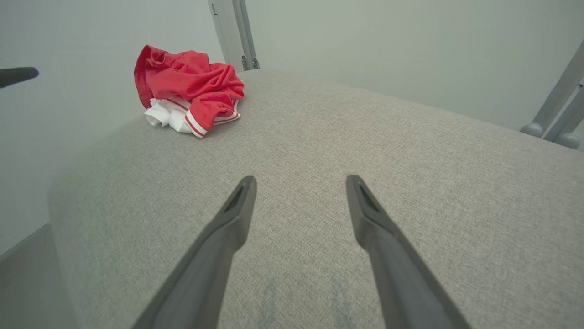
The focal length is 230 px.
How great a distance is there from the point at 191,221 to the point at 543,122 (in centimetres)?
73.6

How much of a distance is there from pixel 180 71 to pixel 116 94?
48.3 centimetres

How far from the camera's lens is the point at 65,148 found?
0.616 metres

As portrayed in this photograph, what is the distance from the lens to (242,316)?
0.538ft

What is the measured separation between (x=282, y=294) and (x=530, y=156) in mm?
307

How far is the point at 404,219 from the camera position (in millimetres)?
197

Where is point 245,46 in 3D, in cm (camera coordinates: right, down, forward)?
(-20.7, -52.2, 100.2)

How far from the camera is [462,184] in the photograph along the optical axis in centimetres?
21.8

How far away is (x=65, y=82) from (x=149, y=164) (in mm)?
537

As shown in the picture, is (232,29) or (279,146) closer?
(279,146)

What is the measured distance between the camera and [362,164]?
0.252 m

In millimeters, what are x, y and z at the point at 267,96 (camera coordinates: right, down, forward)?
(-43, -122, 411)

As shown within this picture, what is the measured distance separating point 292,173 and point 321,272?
4.33 inches

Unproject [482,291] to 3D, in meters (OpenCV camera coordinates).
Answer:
(0.132, 0.089, 0.149)

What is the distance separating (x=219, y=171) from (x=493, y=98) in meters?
0.648

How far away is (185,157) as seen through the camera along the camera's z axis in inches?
12.05

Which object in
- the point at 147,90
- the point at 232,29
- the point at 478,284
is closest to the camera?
the point at 478,284

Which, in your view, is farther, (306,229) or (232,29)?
(232,29)

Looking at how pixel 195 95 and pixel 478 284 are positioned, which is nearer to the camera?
pixel 478 284

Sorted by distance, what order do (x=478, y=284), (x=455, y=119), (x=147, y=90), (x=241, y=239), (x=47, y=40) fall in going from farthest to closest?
(x=47, y=40) > (x=147, y=90) > (x=455, y=119) > (x=478, y=284) > (x=241, y=239)

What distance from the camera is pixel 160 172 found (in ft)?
0.966

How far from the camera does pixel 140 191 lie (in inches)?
10.86

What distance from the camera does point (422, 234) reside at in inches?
7.27
